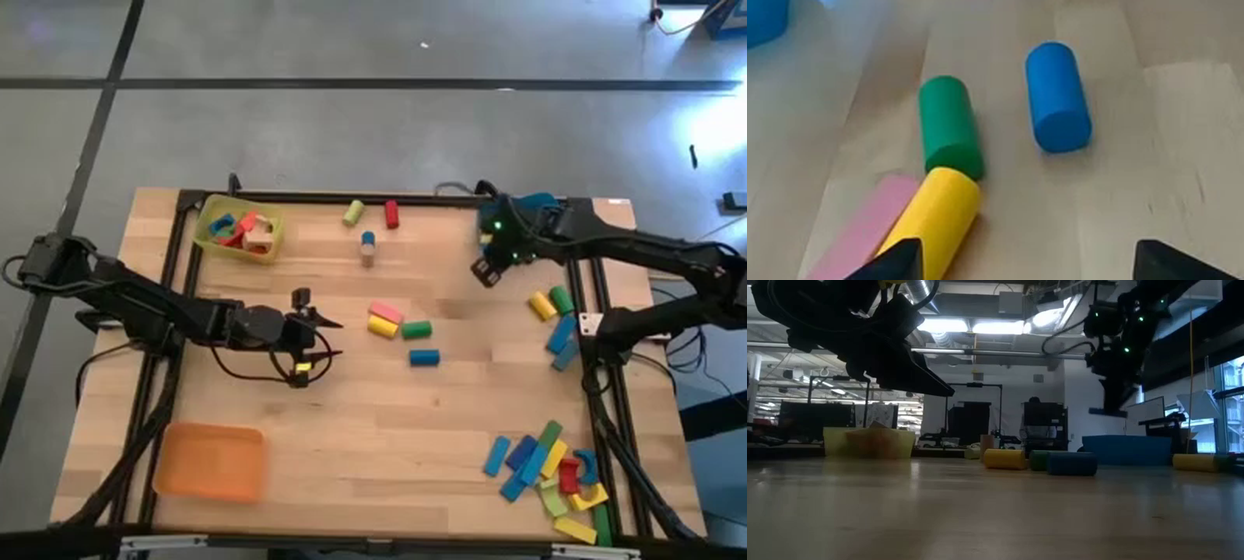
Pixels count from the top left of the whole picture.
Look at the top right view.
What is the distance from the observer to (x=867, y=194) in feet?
0.937

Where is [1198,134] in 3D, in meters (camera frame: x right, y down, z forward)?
(0.103, -0.002, 0.269)

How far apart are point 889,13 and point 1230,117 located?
278mm

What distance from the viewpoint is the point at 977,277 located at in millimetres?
232

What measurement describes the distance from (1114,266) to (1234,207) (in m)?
0.061

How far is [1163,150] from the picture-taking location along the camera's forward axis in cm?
26.5

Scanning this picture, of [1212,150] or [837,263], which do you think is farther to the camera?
[1212,150]

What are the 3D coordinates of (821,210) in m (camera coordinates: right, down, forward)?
(-0.098, 0.040, 0.284)

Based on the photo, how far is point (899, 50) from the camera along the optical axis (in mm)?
389

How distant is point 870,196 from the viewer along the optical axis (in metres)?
0.285

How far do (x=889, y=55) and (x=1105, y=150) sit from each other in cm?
19.0

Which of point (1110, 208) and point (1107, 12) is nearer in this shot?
point (1110, 208)

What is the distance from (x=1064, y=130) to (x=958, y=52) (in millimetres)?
135

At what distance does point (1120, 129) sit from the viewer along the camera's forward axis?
0.283 m

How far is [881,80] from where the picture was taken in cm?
36.4

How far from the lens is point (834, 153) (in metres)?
0.317

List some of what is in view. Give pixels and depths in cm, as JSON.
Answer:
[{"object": "green cylinder", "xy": [950, 125], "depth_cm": 26.8}, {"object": "blue cylinder", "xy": [1057, 95], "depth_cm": 26.7}, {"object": "yellow cylinder", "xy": [939, 223], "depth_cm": 22.8}]
